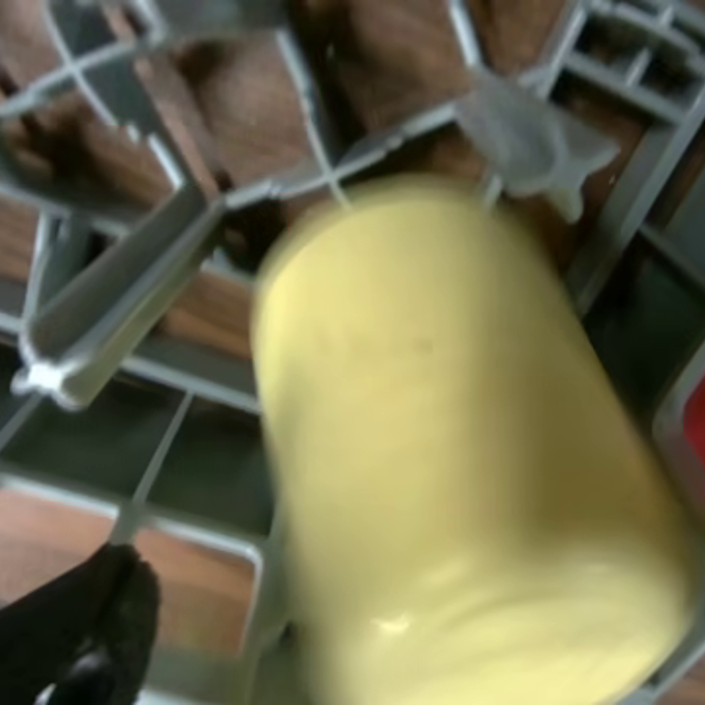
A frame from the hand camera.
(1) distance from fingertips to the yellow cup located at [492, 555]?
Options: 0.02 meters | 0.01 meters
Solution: 0.02 meters
